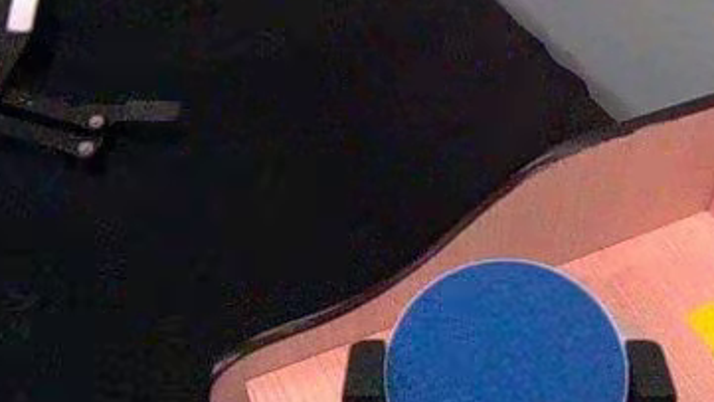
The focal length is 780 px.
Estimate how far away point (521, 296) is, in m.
0.158
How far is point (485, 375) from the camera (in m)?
0.150
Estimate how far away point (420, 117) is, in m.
0.446
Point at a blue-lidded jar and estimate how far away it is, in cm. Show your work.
Pixel: (505, 387)
Edge pixels: (386, 377), (625, 377)
Span in pixels = 625 - 386 = 239 px
Physical span ≈ 4.6 cm
Depth = focal length × physical span / span in pixels = 780 × 4.6 / 239 = 15.0 cm
